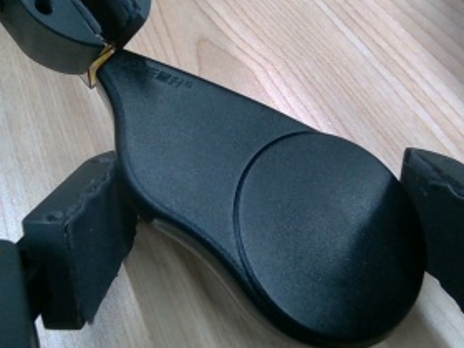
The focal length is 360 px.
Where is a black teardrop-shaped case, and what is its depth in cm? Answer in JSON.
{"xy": [259, 216], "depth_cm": 7.0}
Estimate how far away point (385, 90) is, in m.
0.126
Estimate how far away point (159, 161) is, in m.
0.072
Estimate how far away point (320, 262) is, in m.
0.069
